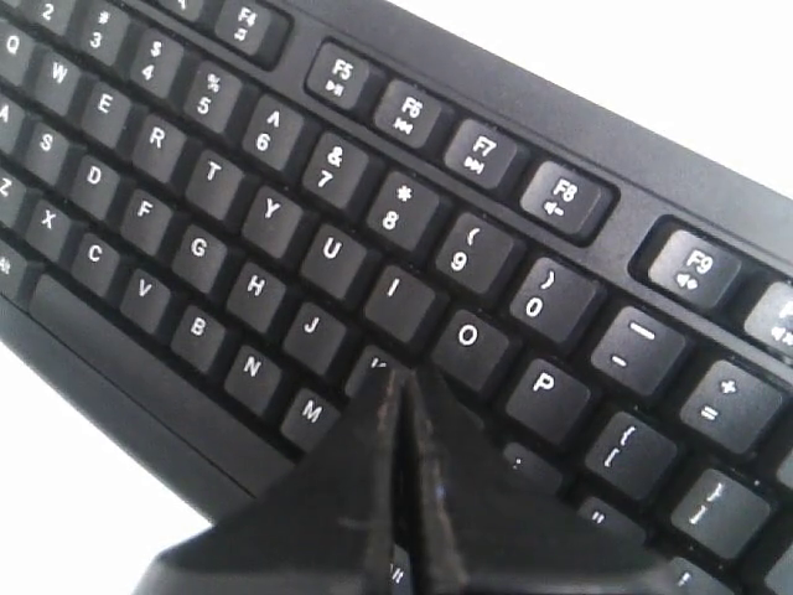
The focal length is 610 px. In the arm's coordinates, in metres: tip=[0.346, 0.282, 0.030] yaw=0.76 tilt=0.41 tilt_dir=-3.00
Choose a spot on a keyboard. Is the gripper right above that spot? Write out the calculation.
Keyboard: pixel (265, 205)
Where the gripper would land: (432, 409)
Gap right in the picture ≈ -0.045 m
Gap up in the picture ≈ 0.046 m
Picture right, in the arm's axes = (cos(yaw), sin(yaw)) = (cos(0.76), sin(0.76)) = (0.725, 0.689)
Picture up, in the arm's axes = (-sin(yaw), cos(yaw)) = (-0.689, 0.725)
Move = gap right × picture right + gap up × picture up = -0.045 × (0.725, 0.689) + 0.046 × (-0.689, 0.725) = (-0.064, 0.002) m
New position = tip + move = (0.346, 0.282) + (-0.064, 0.002) = (0.282, 0.284) m
Length of the move = √((-0.064)² + 0.002²) = 0.064 m
Lined up (within 0.02 m)? 0.064 ≥ 0.02, so no
